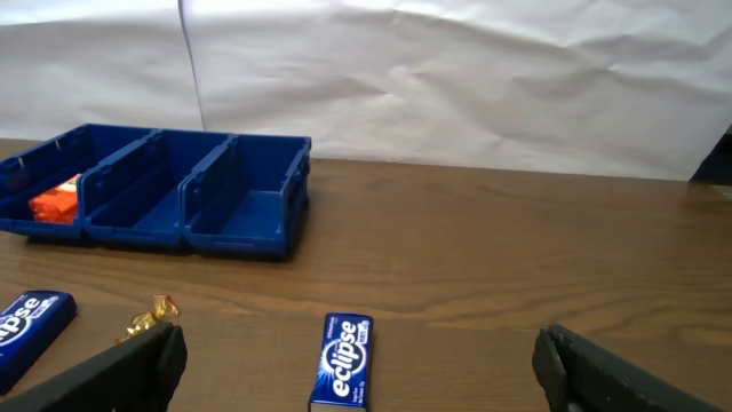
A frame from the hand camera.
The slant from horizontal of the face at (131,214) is 89 deg.
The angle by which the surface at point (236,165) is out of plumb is 2 deg.
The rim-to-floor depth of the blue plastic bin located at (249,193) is 8.0 cm.
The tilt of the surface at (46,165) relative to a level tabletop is 88 deg.
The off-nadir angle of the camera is 60 deg.
